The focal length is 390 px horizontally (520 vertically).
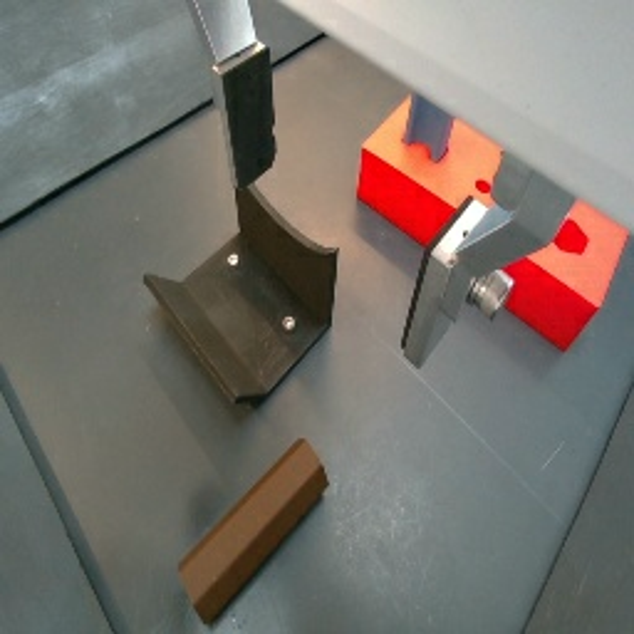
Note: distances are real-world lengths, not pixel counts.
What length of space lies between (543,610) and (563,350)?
0.170 m

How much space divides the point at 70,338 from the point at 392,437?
0.914ft

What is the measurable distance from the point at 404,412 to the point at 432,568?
0.086 metres

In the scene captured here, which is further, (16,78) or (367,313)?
(16,78)

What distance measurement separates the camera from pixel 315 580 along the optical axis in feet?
0.830

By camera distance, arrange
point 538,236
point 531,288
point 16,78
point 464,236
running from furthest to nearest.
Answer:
point 16,78
point 531,288
point 464,236
point 538,236

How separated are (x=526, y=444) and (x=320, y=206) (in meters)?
0.252

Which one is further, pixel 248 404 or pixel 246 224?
pixel 246 224

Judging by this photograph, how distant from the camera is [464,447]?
296 mm

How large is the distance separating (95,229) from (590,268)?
0.456 metres

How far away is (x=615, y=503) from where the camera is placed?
0.259 meters

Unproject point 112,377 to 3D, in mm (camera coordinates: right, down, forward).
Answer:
(-162, 38, 316)

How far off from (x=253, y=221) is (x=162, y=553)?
21.1 centimetres

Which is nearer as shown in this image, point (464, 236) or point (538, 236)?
point (538, 236)

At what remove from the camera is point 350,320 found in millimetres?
347

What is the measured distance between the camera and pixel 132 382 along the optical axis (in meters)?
0.314

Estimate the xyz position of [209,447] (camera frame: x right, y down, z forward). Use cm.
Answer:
(-7.6, 7.4, 29.2)

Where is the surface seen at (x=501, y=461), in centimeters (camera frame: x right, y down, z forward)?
(14.6, 8.3, 29.2)

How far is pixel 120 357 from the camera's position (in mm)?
324

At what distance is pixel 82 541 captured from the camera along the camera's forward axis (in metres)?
0.260

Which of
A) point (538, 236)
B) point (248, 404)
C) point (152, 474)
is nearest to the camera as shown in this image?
point (538, 236)

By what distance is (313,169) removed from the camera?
0.438 meters

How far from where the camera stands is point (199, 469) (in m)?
0.284
